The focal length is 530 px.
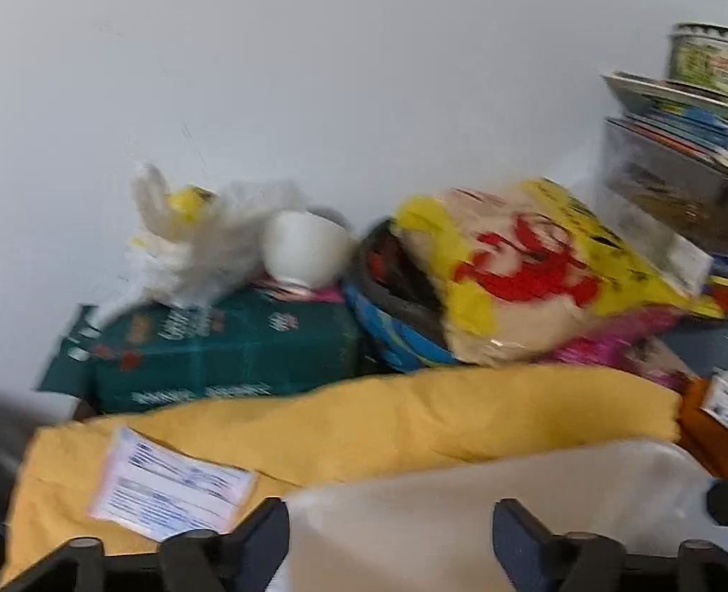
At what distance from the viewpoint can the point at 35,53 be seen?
19.25 inches

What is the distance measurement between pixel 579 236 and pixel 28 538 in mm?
559

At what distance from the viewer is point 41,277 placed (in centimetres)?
61.4

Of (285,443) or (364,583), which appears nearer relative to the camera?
(364,583)

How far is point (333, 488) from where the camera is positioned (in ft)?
0.860

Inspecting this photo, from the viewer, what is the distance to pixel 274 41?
0.549 m

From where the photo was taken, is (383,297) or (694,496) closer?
(694,496)

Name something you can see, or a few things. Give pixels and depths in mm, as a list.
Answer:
- cushion (391, 419): 454 mm

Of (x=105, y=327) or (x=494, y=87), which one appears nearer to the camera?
(x=105, y=327)

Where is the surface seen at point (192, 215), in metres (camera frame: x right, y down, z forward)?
(-0.156, -0.077, 0.469)

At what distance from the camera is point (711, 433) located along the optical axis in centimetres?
42.0

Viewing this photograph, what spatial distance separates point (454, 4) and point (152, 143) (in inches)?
15.05

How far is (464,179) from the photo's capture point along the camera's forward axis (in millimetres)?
658

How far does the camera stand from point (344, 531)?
0.876 ft

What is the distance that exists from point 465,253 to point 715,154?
24.9cm

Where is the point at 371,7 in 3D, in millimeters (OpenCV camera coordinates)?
(4, -334, 547)

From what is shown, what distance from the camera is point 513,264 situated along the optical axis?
1.485ft

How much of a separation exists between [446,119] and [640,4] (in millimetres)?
329
